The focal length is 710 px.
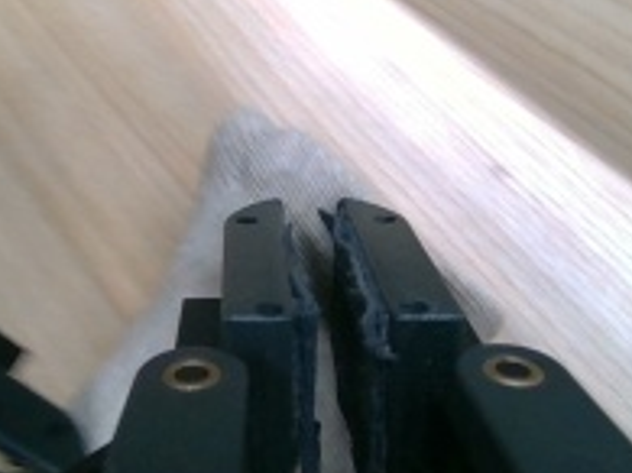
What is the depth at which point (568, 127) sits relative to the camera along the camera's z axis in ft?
0.480

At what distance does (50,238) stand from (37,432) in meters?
0.058

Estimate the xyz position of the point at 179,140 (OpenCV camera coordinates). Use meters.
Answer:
(-0.030, -0.021, 0.152)

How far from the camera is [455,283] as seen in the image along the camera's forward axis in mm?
136

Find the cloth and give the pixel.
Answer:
[247, 166]

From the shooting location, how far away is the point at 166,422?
0.180ft

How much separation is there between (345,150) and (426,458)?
8.7 cm

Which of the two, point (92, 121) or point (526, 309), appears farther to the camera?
point (92, 121)

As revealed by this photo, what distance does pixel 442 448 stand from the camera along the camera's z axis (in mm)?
72

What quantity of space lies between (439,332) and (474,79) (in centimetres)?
9.7

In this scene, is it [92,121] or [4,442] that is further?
[92,121]

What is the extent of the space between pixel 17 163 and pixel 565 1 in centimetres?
12.7

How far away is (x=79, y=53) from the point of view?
6.46 inches

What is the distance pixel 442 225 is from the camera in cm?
14.1

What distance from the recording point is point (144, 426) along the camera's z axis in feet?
0.180

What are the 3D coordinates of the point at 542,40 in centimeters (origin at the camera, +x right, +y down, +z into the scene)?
(4.8, -4.2, 15.4)

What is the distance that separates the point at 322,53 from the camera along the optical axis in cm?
15.8
